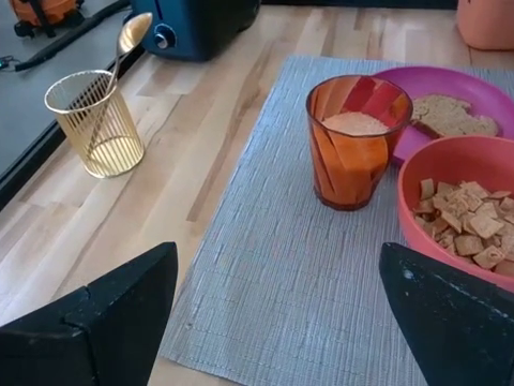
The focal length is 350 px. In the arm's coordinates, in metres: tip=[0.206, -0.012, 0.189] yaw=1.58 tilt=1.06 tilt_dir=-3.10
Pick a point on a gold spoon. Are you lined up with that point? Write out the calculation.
Gold spoon: pixel (131, 31)
Where the gripper would land if lowered straight down: below the picture
Gap right in the picture ≈ -0.131 m
Gap up in the picture ≈ 0.289 m
Picture right, in the arm's axes = (cos(yaw), sin(yaw)) = (cos(1.58), sin(1.58)) = (-0.009, 1.000)
Picture up, in the arm's axes = (-sin(yaw), cos(yaw)) = (-1.000, -0.009)
Move = gap right × picture right + gap up × picture up = -0.131 × (-0.009, 1.000) + 0.289 × (-1.000, -0.009) = (-0.288, -0.134) m
New position = tip + move = (0.206, -0.012) + (-0.288, -0.134) = (-0.082, -0.146) m
Distance to move = √((-0.288)² + (-0.134)²) = 0.318 m
Lined up (within 0.02 m)? 0.318 ≥ 0.02, so no
